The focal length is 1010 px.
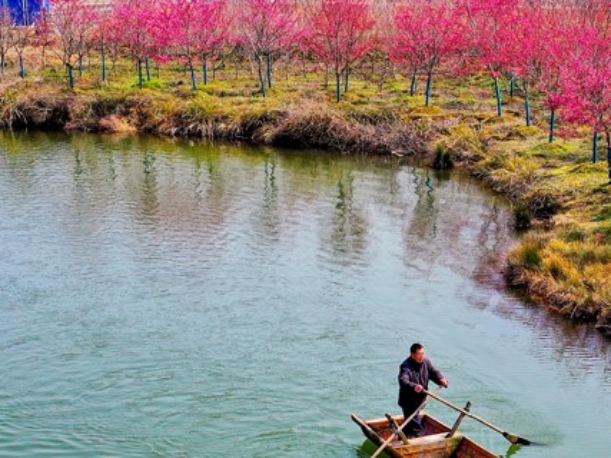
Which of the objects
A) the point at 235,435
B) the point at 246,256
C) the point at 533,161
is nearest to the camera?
the point at 235,435

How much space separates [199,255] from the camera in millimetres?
25142

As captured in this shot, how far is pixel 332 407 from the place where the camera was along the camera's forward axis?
56.1 ft

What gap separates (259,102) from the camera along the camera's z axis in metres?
41.6

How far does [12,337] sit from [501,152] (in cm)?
1971

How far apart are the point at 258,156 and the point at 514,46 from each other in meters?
10.2

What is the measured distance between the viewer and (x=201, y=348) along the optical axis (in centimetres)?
1926

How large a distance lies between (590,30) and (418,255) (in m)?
12.9

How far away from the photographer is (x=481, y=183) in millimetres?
33043

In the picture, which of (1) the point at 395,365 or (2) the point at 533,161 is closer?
(1) the point at 395,365

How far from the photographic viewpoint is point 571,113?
29.4m

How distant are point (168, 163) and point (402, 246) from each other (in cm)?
1239

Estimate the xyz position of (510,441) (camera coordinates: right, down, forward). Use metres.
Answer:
(3.25, 3.37, 15.90)

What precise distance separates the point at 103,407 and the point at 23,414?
129 cm

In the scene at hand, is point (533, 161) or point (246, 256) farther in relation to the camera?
point (533, 161)

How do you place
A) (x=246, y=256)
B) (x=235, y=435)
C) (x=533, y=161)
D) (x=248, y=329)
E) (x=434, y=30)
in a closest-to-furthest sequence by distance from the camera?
(x=235, y=435) → (x=248, y=329) → (x=246, y=256) → (x=533, y=161) → (x=434, y=30)

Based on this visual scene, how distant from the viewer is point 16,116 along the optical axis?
4203 cm

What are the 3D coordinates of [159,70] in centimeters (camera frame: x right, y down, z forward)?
(-690, -749, 4776)

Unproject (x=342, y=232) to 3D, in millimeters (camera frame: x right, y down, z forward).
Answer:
(1030, 98, 27750)

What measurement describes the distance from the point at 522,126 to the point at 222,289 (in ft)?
60.0

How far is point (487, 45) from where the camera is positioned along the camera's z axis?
38.9m

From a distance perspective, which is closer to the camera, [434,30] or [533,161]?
[533,161]

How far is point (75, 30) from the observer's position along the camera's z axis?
45241 mm
